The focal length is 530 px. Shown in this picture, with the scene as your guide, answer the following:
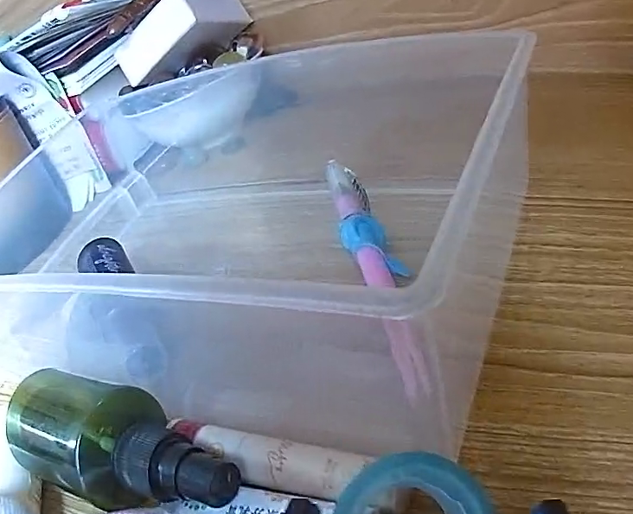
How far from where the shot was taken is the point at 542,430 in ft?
0.446

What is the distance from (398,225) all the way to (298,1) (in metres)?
0.225

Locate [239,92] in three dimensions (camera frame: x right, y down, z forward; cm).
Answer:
(-4.1, -8.4, 26.3)

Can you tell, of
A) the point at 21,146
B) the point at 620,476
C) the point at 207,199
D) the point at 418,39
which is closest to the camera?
the point at 620,476

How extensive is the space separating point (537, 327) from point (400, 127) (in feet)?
0.386

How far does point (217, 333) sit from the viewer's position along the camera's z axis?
0.122 m

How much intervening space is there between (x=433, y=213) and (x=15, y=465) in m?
0.199

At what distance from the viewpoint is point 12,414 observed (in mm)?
166

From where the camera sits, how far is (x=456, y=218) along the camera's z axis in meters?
0.102

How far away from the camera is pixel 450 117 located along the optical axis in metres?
0.227

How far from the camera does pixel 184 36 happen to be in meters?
0.333

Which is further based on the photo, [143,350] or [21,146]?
[21,146]

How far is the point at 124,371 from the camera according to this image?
165mm

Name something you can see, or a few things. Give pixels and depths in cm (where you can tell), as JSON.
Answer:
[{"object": "clear bin", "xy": [483, 174]}, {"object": "pink pen", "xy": [364, 234], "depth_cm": 21.3}, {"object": "dark tube", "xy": [104, 260], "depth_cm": 23.6}]

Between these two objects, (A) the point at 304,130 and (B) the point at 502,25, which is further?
(B) the point at 502,25

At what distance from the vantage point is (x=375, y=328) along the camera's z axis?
0.098m

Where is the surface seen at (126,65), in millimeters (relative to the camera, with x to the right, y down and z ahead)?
(-139, -142, 352)

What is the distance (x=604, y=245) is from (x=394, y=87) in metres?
0.112
